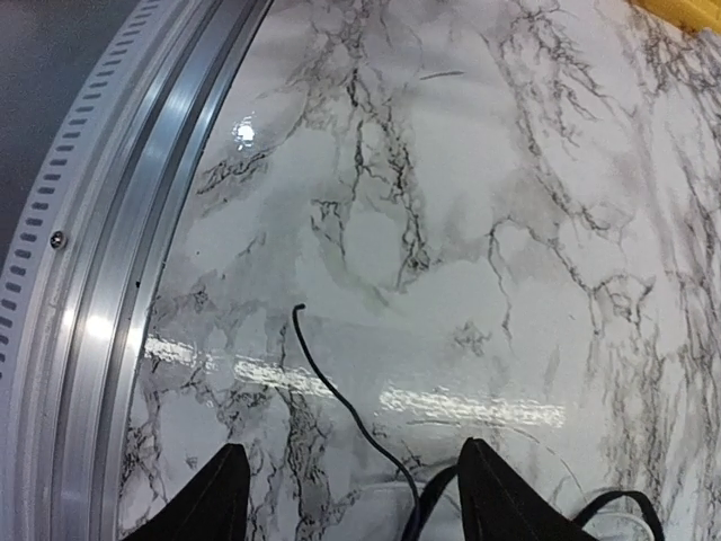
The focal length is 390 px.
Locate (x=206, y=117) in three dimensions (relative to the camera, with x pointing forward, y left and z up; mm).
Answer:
(201, 83, 86)

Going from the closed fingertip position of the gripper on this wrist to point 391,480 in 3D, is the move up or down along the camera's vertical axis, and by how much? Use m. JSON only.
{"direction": "down", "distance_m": 0.036}

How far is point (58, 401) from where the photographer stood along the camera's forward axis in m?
0.16

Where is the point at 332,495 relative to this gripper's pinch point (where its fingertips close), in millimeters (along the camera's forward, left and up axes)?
(49, 9, -43)

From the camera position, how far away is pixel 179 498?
65 millimetres

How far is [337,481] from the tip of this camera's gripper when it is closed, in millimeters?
63

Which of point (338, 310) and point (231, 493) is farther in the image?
point (338, 310)

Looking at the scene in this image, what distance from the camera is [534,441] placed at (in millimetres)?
147

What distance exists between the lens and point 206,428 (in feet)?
0.50

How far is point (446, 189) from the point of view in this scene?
182mm

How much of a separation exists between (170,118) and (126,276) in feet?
0.32

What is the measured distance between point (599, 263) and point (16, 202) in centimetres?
35.6

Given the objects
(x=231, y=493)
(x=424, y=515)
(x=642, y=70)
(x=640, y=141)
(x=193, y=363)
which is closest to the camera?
(x=231, y=493)

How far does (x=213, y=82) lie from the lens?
21.0 centimetres

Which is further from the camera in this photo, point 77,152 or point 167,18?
point 167,18

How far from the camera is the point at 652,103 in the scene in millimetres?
204

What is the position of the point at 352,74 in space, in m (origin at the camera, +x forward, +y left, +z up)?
(0.205, 0.000, 0.111)

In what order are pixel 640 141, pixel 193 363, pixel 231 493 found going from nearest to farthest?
1. pixel 231 493
2. pixel 193 363
3. pixel 640 141

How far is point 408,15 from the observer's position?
22.3cm

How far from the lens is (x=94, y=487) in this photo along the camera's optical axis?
0.471ft

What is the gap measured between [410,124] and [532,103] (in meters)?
0.08

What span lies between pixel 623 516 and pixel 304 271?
201 millimetres

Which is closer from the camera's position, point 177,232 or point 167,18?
point 177,232

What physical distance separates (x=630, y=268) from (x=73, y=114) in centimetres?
36.1

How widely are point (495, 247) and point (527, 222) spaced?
0.077ft

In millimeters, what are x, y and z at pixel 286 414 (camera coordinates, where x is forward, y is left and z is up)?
(154, 27, -61)

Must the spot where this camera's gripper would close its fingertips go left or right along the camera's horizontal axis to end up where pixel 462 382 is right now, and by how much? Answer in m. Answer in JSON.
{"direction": "right", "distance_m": 0.046}
